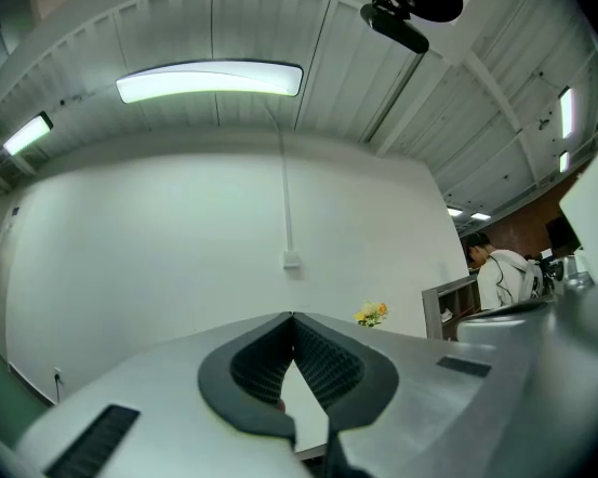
depth reading for point [339, 196]:
1211 mm
point [387, 184] depth:
1430 mm
point [185, 135] z-depth:
1103 mm
point [403, 308] depth value:
1009 mm
Euclidean distance point [339, 196] to point [403, 308]:
956 mm
point [204, 239] camera range:
867 mm
measured distance point [185, 135] to point [167, 242]:
1009 mm
point [204, 239] to point [387, 184] dist:
1606 mm
